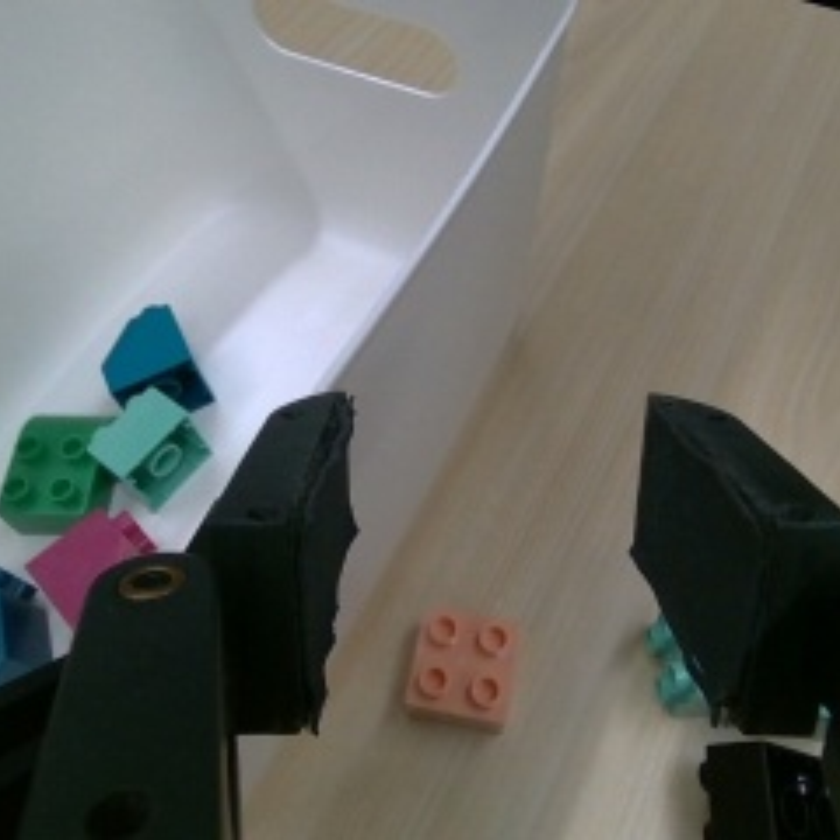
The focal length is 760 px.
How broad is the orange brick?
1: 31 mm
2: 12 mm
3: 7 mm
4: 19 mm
1
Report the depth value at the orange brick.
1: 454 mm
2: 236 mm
2
